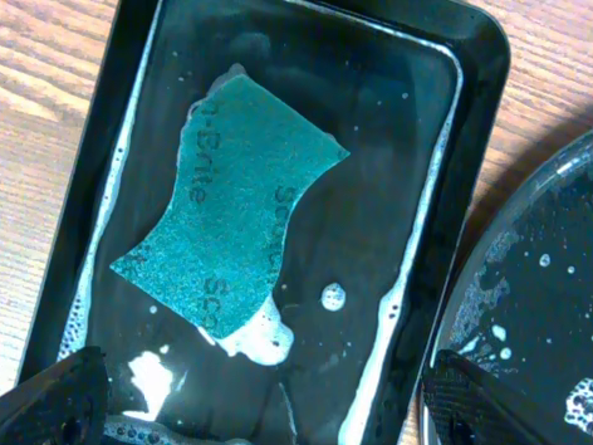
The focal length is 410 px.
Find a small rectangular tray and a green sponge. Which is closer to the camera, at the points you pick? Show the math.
Small rectangular tray: at (391, 164), depth ~ 23.4 cm
Green sponge: at (234, 206), depth ~ 20.1 cm
Comparison: 20.1 < 23.4
Answer: green sponge
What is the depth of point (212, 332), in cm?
20.3
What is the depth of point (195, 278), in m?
0.201
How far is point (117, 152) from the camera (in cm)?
21.8
